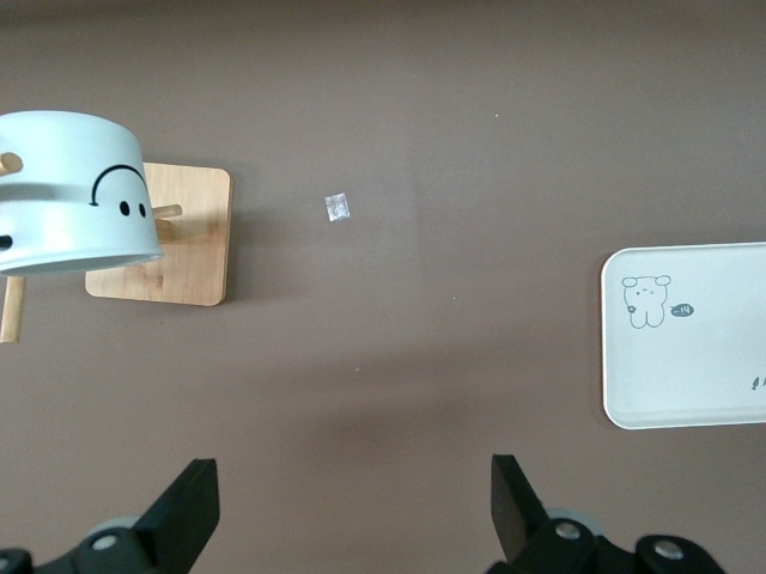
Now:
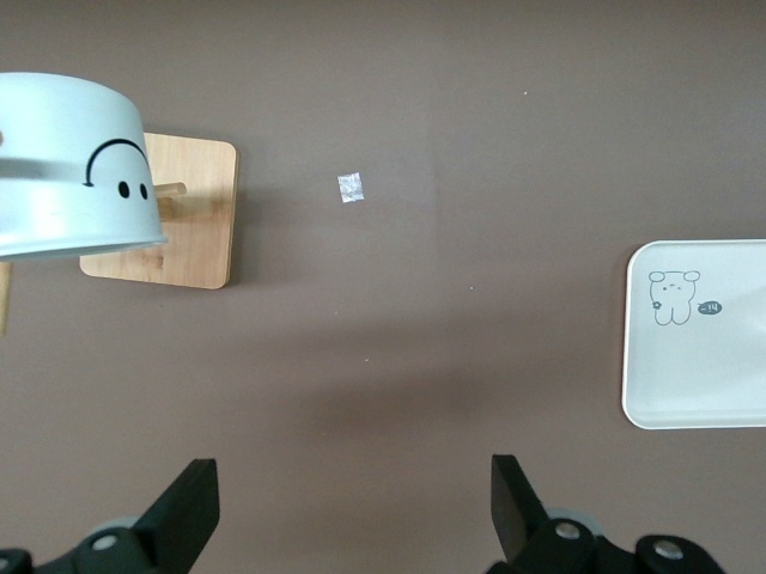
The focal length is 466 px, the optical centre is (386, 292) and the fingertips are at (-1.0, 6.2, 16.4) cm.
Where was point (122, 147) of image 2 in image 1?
[124, 172]
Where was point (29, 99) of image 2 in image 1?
[44, 133]
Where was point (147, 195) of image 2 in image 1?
[145, 213]
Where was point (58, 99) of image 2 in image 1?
[68, 132]
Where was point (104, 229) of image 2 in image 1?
[108, 242]
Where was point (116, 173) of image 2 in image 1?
[118, 195]
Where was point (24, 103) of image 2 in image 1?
[39, 136]
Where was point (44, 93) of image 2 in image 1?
[57, 127]
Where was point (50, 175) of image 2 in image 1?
[60, 196]
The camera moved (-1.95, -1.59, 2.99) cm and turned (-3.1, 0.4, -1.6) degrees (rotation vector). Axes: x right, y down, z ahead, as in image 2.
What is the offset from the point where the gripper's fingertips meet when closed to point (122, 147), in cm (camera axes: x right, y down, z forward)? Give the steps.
Same point in image 1: (124, 172)
Lens distortion: small, but the point shifts too little to triangulate reliably
Depth by eye ≈ 25.5 cm
Right of the camera ≈ -14.6 cm
Down from the camera ≈ -8.0 cm
From the fingertips = (right, down, depth) - fingertips = (-14.6, -8.0, 25.5) - (-1.0, 6.2, 16.4) = (-13.6, -14.2, 9.1) cm
Between the fingers? no
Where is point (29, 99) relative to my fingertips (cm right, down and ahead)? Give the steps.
Same point in image 1: (44, 133)
Lens distortion: small
Corrected for the turn = (44, 133) rotated by (3.1, -0.4, 1.6) degrees = (37, 93)
Parallax in x = 37 - 29 = 8 px, too small to triangulate
Depth by eye ≈ 22.3 cm
Right of the camera ≈ -17.3 cm
Down from the camera ≈ -9.3 cm
From the fingertips = (right, down, depth) - fingertips = (-17.3, -9.3, 22.3) - (-1.0, 6.2, 16.4) = (-16.3, -15.5, 5.9) cm
Between the fingers? no
